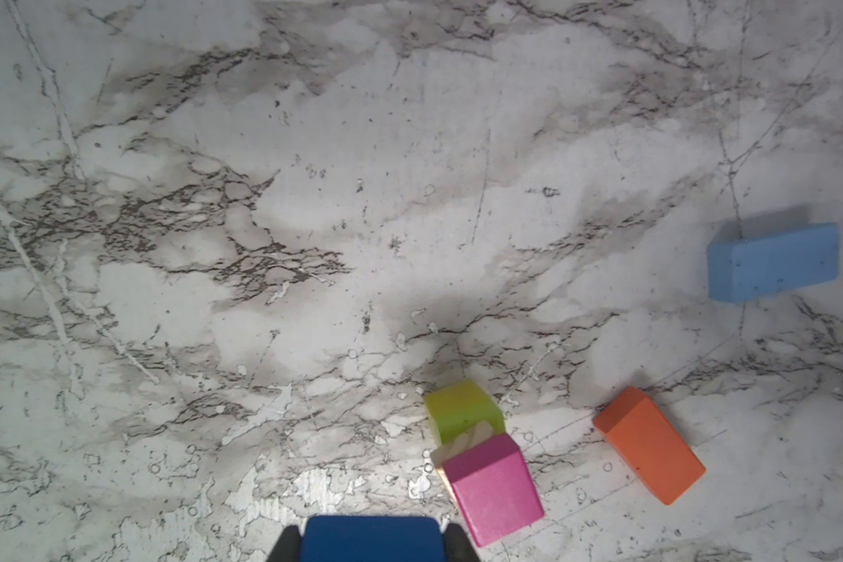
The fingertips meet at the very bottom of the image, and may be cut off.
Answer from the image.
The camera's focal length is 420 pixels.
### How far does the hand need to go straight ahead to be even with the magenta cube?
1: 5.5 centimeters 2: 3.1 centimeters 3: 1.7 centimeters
1

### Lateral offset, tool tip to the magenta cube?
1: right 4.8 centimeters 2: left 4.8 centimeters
1

